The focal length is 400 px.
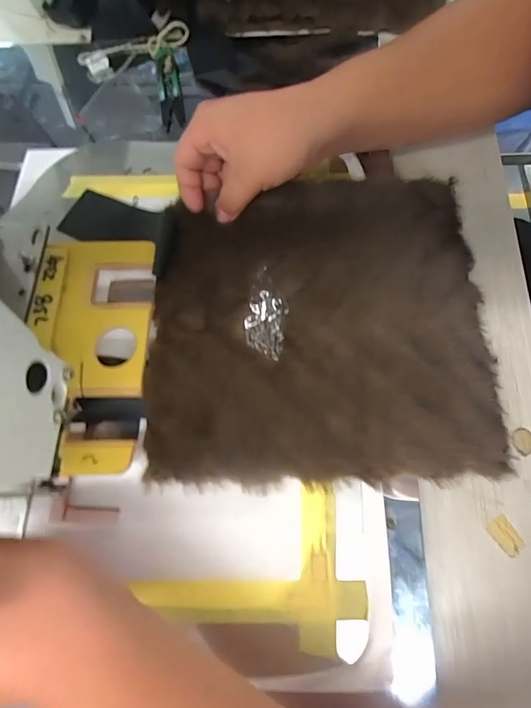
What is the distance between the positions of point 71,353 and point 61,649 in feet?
0.612

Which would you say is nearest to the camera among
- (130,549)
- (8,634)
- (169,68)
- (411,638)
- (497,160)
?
(8,634)

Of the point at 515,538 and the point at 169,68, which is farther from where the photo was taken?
the point at 169,68

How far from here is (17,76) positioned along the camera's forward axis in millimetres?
465

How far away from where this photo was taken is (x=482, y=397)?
294mm

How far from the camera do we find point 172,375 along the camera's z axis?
0.311 m

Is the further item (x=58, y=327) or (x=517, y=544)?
(x=58, y=327)

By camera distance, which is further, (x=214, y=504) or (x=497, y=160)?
(x=497, y=160)

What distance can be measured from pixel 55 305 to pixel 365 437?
0.259 metres

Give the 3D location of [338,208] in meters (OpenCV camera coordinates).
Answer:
(0.064, -0.125, 0.329)

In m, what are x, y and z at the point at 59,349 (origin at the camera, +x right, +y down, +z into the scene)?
(-0.152, -0.007, 0.327)

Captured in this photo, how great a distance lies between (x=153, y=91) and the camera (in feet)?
1.442

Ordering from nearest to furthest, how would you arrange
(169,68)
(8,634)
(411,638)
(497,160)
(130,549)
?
(8,634) < (411,638) < (130,549) < (497,160) < (169,68)

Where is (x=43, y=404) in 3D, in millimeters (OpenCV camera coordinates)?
(-116, 25, 234)

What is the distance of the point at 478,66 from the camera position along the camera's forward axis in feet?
0.953

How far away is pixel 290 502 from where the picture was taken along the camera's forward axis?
0.967ft

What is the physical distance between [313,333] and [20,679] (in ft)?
0.793

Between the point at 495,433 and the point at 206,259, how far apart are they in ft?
0.862

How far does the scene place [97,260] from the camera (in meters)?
0.348

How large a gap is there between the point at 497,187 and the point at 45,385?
39.3 cm

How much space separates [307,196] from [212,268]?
0.102m

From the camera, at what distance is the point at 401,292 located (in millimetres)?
313

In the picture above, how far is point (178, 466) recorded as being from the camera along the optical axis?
0.981 feet
